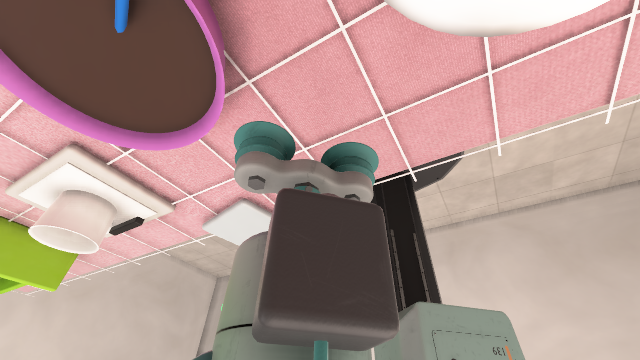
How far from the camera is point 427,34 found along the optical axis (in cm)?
35.1

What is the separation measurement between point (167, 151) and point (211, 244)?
6.839 ft

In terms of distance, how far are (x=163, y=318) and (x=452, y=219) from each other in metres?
2.472

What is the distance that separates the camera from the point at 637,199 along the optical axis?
1587mm

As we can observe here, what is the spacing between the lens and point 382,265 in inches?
2.71

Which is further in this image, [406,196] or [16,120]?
[406,196]

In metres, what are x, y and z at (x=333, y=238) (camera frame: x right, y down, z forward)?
(0.003, 0.015, 0.070)

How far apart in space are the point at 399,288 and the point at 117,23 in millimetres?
897

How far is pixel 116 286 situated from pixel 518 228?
2906 millimetres

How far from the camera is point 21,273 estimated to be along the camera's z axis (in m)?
0.710

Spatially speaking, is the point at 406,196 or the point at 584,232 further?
the point at 584,232

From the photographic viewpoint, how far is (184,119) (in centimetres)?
41.2

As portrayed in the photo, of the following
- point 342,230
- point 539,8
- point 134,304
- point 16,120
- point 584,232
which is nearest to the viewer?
point 342,230

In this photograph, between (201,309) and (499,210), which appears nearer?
(499,210)

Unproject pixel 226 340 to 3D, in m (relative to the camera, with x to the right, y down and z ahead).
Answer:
(-0.026, 0.045, 0.078)

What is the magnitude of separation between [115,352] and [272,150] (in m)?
2.666

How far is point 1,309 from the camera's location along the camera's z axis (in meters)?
1.591

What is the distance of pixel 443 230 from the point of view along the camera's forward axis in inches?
80.62

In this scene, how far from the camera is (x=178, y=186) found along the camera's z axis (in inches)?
23.64

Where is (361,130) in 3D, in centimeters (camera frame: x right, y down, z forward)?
(7.0, -8.4, 47.0)

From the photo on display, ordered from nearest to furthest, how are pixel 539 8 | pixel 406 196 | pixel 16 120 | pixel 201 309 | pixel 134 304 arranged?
pixel 539 8 < pixel 16 120 < pixel 406 196 < pixel 134 304 < pixel 201 309

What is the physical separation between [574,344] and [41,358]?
296.2 centimetres

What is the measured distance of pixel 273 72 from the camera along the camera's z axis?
0.395 m
